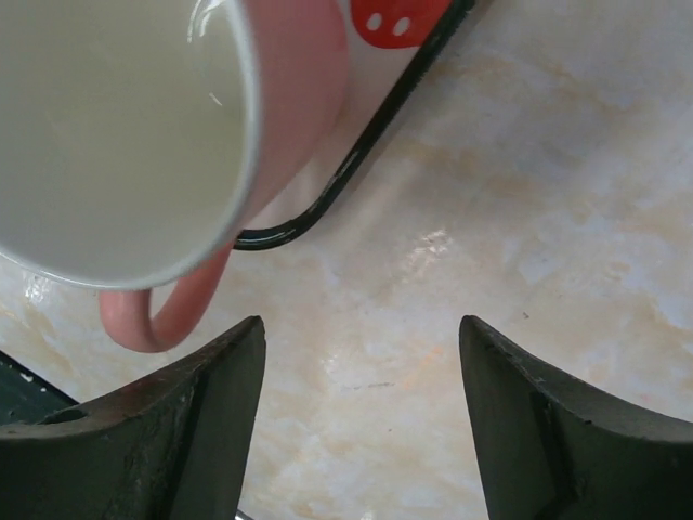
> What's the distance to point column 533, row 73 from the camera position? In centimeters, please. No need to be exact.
16 centimeters
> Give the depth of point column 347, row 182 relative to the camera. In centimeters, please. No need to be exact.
17 centimeters
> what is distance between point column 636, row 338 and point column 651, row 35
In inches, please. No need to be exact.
5 inches
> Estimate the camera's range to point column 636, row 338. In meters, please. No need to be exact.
0.19 meters
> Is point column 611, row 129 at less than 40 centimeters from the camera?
Yes
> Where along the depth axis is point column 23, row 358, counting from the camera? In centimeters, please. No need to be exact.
29 centimeters
